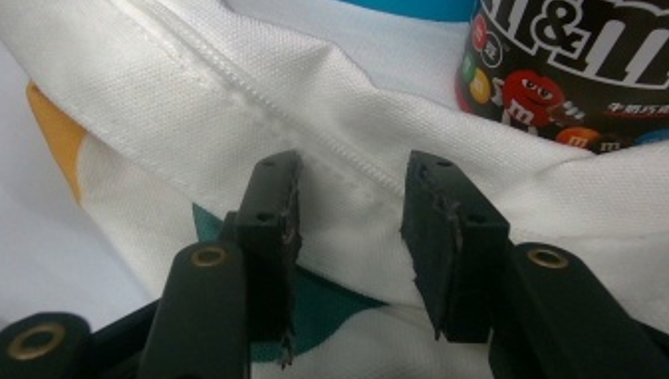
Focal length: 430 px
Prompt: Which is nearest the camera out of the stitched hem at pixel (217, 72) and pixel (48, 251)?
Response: That would be the stitched hem at pixel (217, 72).

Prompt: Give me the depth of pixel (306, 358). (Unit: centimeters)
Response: Around 10.3 centimeters.

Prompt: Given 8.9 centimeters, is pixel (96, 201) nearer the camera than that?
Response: no

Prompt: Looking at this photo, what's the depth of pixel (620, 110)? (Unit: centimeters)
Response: The depth is 9.9 centimeters.

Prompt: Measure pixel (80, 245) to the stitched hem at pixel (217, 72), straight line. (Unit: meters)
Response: About 0.069 meters apart.

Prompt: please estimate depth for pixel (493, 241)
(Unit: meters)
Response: Close to 0.066 meters.

